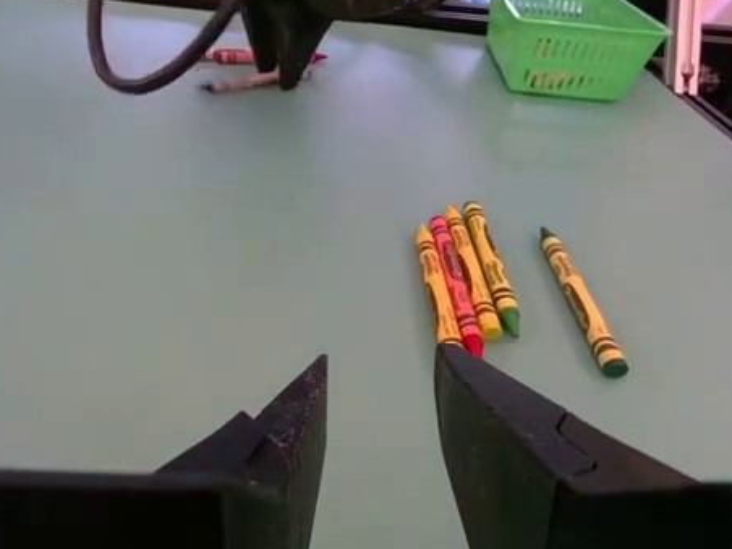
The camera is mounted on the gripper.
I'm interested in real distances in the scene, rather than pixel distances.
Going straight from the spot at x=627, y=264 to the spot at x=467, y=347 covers 4 in.
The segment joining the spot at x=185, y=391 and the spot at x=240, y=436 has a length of 5 in.
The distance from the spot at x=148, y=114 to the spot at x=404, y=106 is 7 in.
